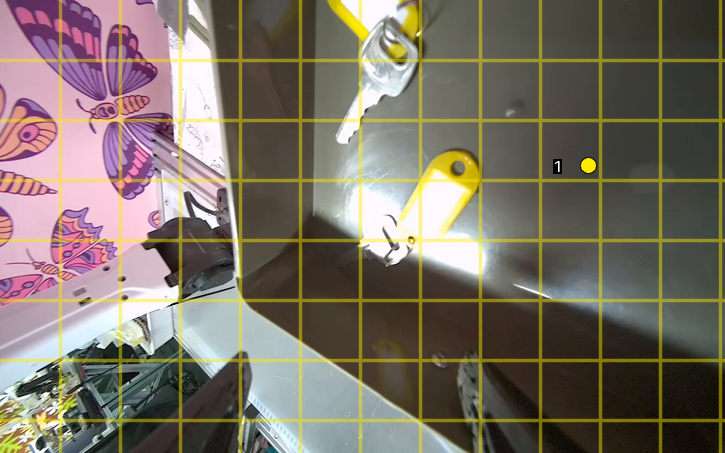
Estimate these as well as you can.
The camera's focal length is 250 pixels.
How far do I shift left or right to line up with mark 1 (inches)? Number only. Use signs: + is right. 3.2
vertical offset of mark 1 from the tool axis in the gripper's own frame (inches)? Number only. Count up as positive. 2.6
